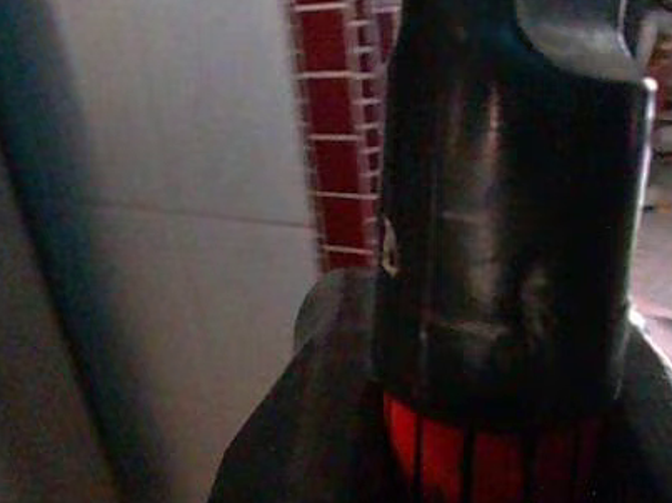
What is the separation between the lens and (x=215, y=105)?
23.37 inches

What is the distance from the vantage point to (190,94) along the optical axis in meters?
0.61

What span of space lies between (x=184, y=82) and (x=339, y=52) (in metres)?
0.17

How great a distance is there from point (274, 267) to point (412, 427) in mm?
576

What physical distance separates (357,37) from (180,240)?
0.31m

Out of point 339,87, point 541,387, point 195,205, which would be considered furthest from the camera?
point 195,205

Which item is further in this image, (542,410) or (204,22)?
(204,22)

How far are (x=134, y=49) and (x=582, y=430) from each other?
0.63m

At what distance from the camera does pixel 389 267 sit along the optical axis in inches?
2.35

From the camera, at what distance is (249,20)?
53.5 cm

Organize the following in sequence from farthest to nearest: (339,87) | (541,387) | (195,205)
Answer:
(195,205), (339,87), (541,387)

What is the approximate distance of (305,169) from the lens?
561mm

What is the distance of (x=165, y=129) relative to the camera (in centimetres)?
64.3

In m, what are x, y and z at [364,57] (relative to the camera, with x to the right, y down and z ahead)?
(0.021, -0.137, 0.489)

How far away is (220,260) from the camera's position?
2.214 ft

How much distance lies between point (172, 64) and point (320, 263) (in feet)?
0.69

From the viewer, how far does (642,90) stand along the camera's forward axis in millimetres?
62

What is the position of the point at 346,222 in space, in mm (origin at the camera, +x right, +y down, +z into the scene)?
(9, -23, 556)

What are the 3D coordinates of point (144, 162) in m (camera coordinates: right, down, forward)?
(-0.181, -0.084, 0.679)

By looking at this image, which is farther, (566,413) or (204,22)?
(204,22)

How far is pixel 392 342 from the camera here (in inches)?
2.36

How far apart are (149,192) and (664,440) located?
0.67 metres

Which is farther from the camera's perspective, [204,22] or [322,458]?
[204,22]
